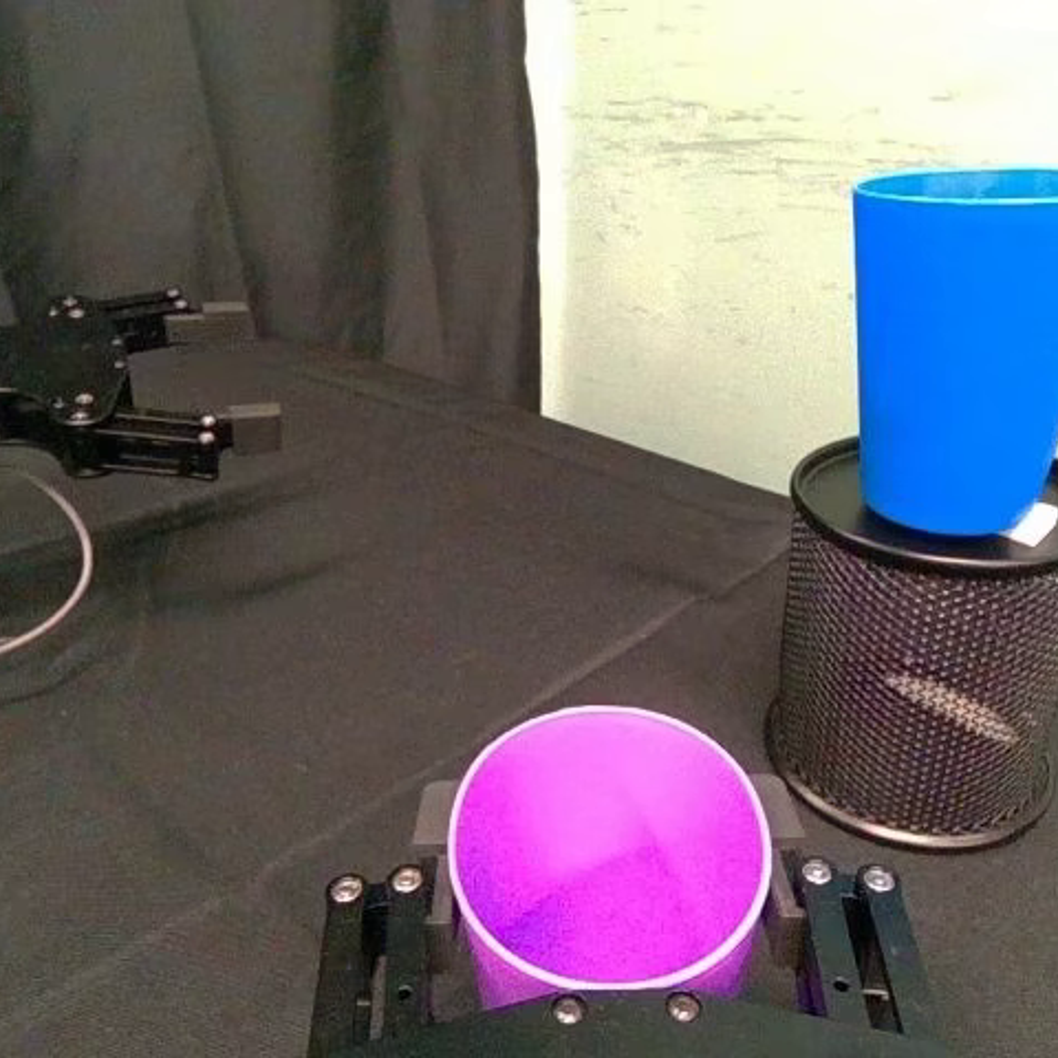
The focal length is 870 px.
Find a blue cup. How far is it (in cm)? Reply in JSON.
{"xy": [988, 270], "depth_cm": 18.2}
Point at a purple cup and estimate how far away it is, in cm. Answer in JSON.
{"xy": [607, 836], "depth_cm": 17.0}
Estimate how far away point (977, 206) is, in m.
0.176
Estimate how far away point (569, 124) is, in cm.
87.7
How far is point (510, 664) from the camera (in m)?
0.346
